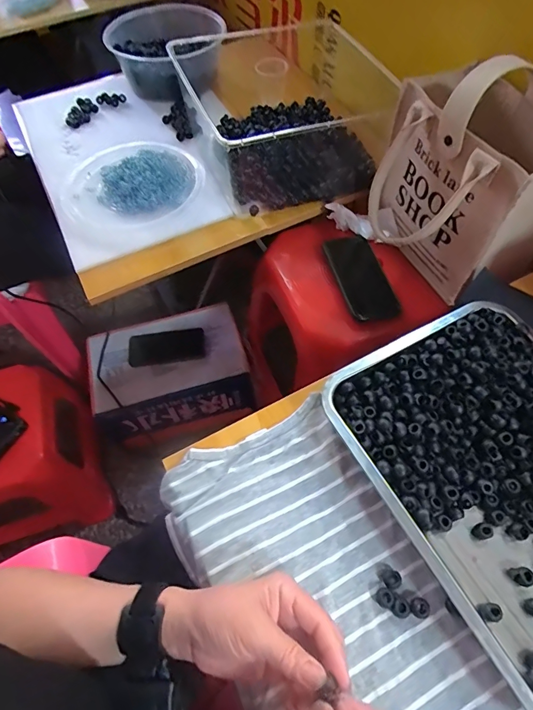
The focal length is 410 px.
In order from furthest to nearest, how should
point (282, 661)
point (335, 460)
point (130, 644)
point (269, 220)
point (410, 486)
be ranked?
point (269, 220) > point (335, 460) > point (410, 486) > point (130, 644) > point (282, 661)

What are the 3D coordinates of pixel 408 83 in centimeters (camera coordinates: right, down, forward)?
(18.4, -35.2, 53.6)

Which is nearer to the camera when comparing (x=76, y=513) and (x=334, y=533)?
(x=334, y=533)

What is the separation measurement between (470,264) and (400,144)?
186 mm

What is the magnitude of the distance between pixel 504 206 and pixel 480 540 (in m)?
0.362

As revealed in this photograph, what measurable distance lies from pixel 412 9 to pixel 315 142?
78.7cm

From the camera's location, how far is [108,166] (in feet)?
2.310

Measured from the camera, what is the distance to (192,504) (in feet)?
1.340

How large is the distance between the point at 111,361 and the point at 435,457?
0.698 metres

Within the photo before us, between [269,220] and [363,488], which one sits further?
[269,220]

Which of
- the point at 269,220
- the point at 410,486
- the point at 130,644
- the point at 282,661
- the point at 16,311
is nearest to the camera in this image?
the point at 282,661

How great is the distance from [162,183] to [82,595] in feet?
1.939

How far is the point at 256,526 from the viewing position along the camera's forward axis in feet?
1.308

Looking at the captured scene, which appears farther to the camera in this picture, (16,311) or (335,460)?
(16,311)

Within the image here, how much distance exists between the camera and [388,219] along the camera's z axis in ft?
2.196

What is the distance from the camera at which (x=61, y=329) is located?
0.917 m

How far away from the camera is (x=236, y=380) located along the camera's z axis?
34.79 inches

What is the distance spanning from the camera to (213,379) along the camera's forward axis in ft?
2.831

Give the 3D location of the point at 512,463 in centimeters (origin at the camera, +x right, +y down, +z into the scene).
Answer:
(23.6, 10.5, 39.8)

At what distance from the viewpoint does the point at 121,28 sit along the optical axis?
0.763m

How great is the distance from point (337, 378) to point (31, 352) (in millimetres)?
1015

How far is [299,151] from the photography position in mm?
679

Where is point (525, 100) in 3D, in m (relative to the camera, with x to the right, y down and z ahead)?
(0.314, -0.309, 0.502)
